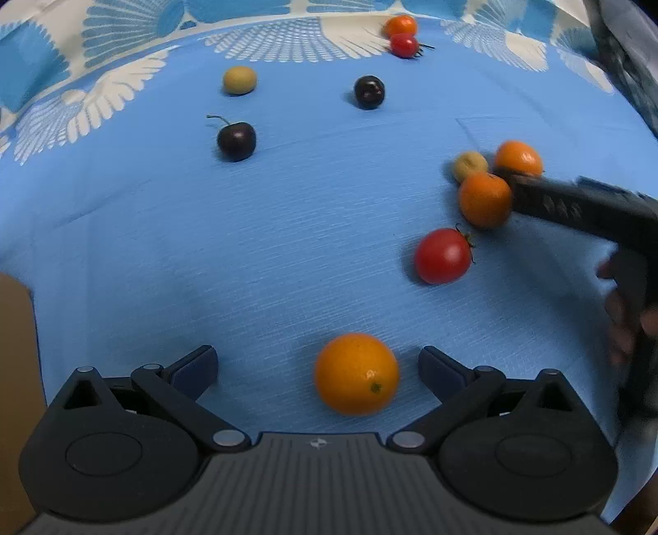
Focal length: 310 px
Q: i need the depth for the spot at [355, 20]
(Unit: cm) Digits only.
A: 29.1
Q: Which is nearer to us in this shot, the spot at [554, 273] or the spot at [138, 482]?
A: spot at [138, 482]
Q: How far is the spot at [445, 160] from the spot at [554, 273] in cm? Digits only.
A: 11.5
